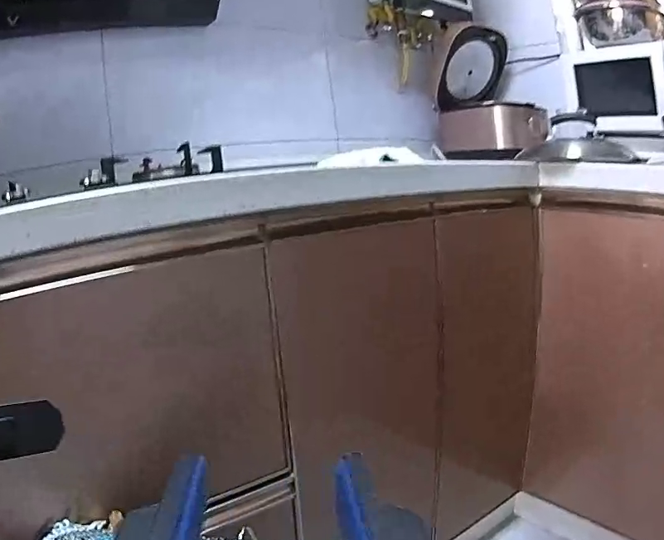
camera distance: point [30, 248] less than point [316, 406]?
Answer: yes
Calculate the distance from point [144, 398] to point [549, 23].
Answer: about 151.0 cm
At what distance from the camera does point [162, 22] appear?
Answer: about 98.2 cm
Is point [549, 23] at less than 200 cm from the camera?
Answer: yes
